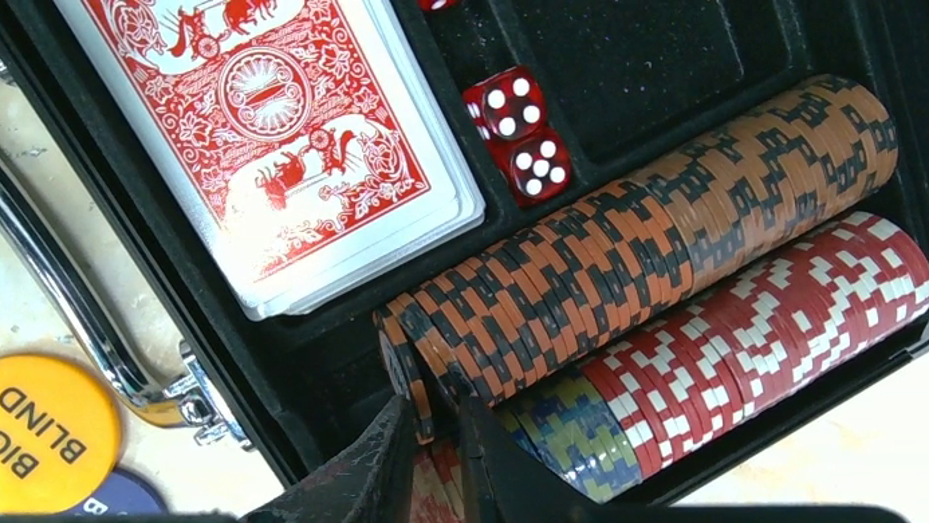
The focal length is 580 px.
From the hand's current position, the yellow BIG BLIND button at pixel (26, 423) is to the left.
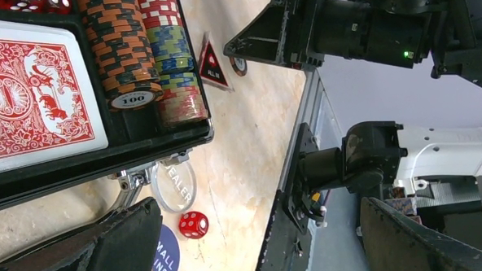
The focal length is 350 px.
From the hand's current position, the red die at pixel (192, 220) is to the left.
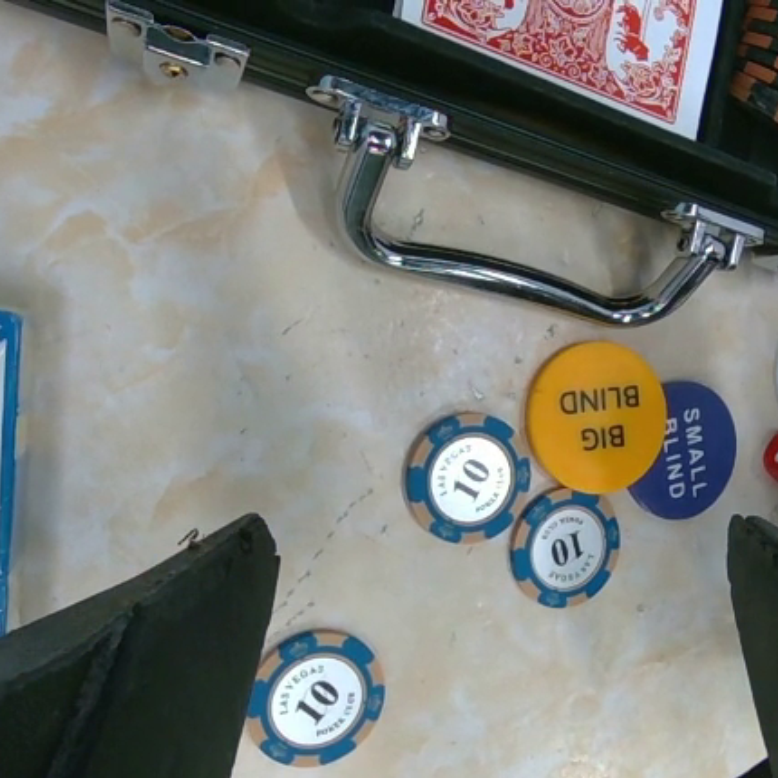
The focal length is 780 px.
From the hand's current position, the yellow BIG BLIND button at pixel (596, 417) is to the right.
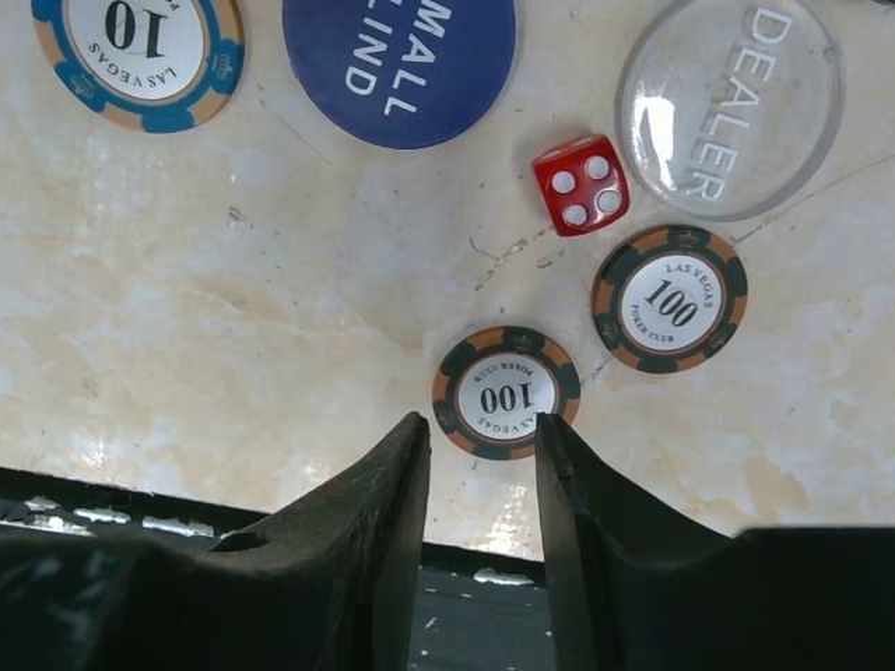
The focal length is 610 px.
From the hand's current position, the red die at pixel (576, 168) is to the right.
